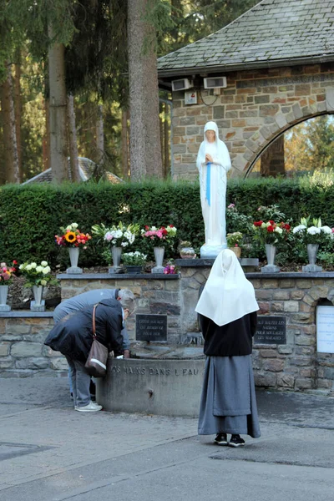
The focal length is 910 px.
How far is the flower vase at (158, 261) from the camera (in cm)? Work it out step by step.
Opposite edges: (158, 246), (157, 273)
Actual span: about 39.0 cm
Apparent span = sqrt((158 - 157)^2 + (273 - 246)^2) = 27 px
Distance = focal length * actual span / apparent span = 910 * 39.0 / 27 = 1314.4 cm
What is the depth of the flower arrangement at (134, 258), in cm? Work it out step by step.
Opposite edges: (121, 258), (146, 258)
Actual span: about 36.5 cm
Apparent span = 146 - 121 = 25 px
Distance = focal length * actual span / apparent span = 910 * 36.5 / 25 = 1328.6 cm
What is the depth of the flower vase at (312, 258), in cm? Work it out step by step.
Opposite edges: (312, 243), (312, 272)
Actual span: about 38.2 cm
Apparent span = 272 - 243 = 29 px
Distance = focal length * actual span / apparent span = 910 * 38.2 / 29 = 1198.7 cm
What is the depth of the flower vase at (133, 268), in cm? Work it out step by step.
Opposite edges: (125, 269), (142, 269)
Actual span: about 25.0 cm
Apparent span = 142 - 125 = 17 px
Distance = focal length * actual span / apparent span = 910 * 25.0 / 17 = 1338.2 cm
